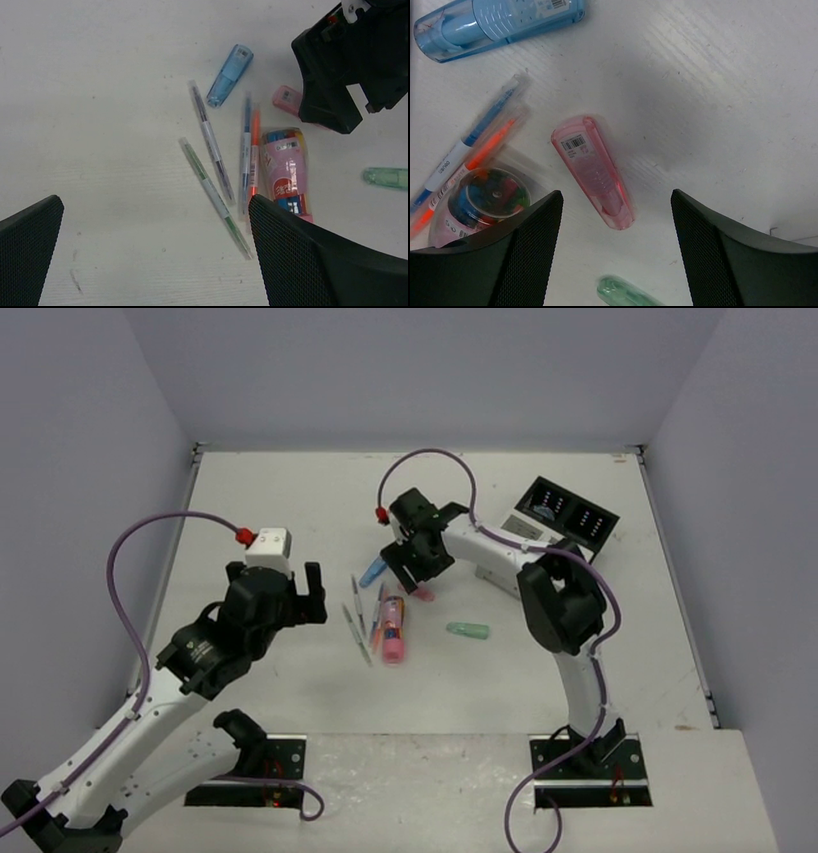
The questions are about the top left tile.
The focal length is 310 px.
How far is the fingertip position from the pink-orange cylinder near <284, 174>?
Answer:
22.0 cm
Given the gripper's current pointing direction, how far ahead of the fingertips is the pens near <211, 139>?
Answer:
17.9 cm
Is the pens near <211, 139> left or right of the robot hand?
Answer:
Right
